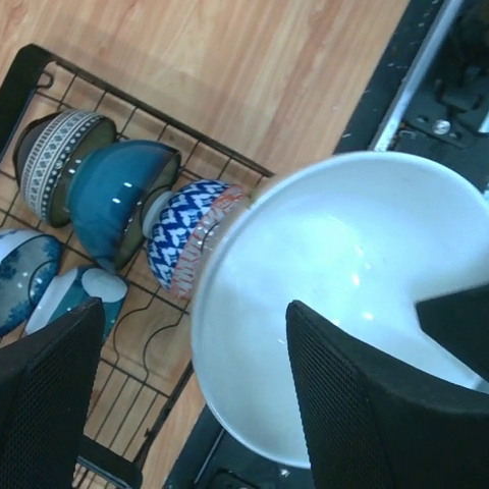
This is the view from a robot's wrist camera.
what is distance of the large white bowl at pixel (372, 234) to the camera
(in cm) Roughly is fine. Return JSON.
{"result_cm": 18}
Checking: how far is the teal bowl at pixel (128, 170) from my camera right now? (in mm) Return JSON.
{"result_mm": 349}
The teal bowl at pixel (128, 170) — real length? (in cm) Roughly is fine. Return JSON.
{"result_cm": 10}
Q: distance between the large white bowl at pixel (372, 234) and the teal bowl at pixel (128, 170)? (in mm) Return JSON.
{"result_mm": 217}
